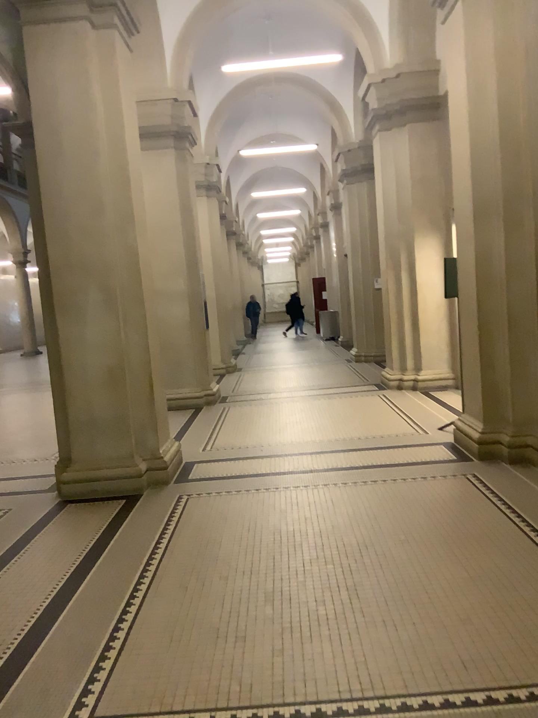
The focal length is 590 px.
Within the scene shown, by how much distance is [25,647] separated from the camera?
9.10 feet

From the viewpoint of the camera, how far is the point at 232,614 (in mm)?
2928

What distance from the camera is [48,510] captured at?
466 centimetres

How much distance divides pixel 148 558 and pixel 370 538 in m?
1.38

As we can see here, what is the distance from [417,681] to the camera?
234 cm

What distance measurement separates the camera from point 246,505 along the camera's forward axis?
4.49 m

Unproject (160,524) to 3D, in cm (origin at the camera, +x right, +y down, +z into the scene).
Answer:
(-77, 124, 423)

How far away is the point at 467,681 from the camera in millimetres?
2309

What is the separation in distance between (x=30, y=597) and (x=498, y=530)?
2.78 metres

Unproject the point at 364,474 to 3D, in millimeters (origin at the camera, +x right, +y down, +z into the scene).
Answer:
(807, 1027, 4957)

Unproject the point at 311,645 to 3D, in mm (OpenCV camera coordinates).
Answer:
(191, 1299, 2621)

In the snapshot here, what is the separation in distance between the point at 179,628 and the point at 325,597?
741 mm

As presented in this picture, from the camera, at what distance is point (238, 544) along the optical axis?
3785mm

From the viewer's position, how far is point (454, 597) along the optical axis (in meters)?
2.93

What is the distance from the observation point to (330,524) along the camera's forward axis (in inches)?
156
